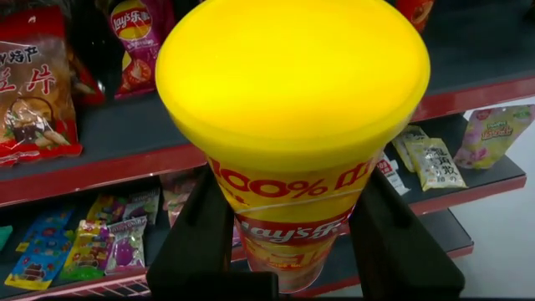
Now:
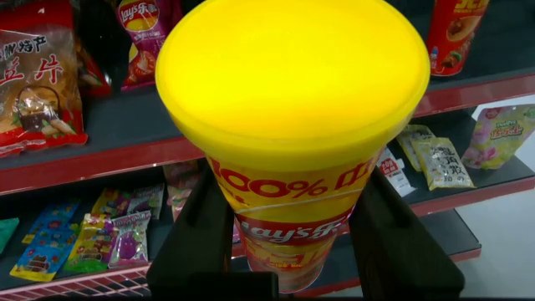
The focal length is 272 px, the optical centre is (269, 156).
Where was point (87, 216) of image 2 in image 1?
[82, 222]
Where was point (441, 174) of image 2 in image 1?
[434, 174]
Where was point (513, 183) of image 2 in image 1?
[504, 182]
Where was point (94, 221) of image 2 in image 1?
[90, 228]
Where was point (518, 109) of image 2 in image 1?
[508, 111]
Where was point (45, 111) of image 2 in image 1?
[38, 123]
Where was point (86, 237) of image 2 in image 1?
[82, 243]
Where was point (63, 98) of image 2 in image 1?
[57, 108]
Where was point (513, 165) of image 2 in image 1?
[504, 165]
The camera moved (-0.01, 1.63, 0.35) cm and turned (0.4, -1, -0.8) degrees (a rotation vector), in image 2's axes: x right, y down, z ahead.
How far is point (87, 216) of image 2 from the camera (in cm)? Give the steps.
Match in image 1: (82, 222)
Lens distortion: small
With the camera's turn undone = (82, 222) rotated by (-0.4, 1, 0.8) degrees = (88, 221)
Parallax in y = 221 - 216 = 5 px, too small to triangulate
Depth ≈ 78.5 cm
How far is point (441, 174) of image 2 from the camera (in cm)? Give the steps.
Match in image 1: (434, 174)
Lens distortion: small
With the camera's turn undone = (434, 174) rotated by (-0.4, 1, 0.8) degrees = (440, 178)
Parallax in y = 178 - 174 = 4 px, too small to triangulate
Depth ≈ 81.3 cm
